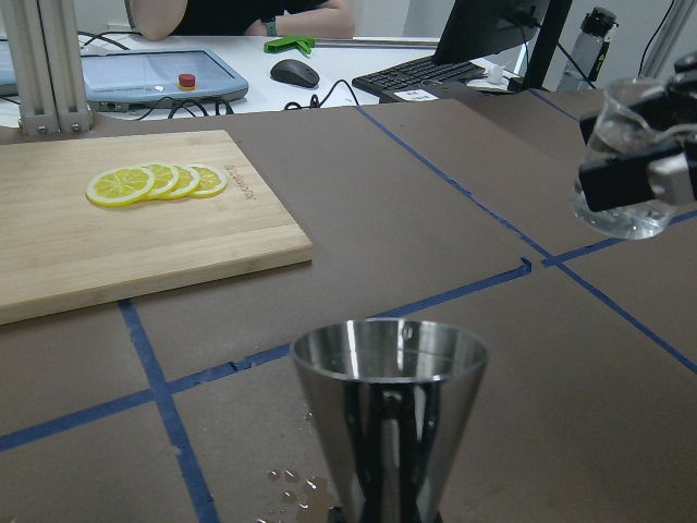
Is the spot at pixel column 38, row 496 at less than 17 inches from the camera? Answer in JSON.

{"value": true}

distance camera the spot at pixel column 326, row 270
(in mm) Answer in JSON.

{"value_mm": 447}

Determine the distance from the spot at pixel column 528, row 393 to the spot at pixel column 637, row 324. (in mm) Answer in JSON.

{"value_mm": 166}

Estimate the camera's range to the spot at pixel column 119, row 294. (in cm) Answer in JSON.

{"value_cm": 37.5}

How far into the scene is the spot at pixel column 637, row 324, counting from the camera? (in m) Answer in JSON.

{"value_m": 0.464}

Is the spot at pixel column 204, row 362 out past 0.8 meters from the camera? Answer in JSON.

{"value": false}

